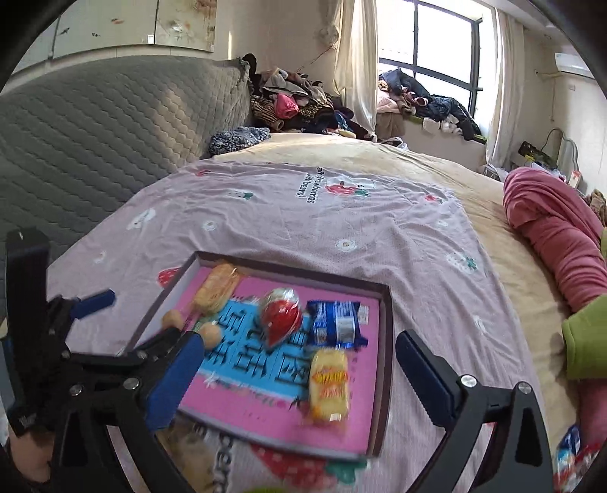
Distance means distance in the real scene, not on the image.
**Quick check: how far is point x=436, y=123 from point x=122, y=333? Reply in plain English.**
Somewhere around 287.8 centimetres.

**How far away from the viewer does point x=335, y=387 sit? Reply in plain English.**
Approximately 20.6 centimetres.

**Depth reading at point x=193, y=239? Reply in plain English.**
Its depth is about 42.0 centimetres.

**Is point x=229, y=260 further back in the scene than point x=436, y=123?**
no

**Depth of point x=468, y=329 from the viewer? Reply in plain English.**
27.2 centimetres, roughly.

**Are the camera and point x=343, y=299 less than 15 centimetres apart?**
no

